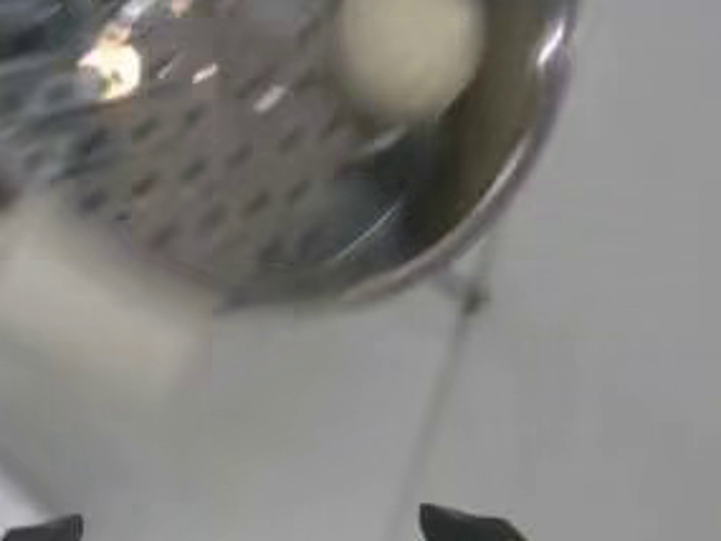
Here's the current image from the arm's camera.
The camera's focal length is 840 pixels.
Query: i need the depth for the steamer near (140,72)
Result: About 35.3 centimeters
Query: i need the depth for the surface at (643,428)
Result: About 77.0 centimeters
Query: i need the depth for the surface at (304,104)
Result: About 40.2 centimeters
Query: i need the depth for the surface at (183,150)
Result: About 36.3 centimeters
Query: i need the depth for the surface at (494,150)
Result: About 40.9 centimeters
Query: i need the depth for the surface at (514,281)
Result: About 68.5 centimeters
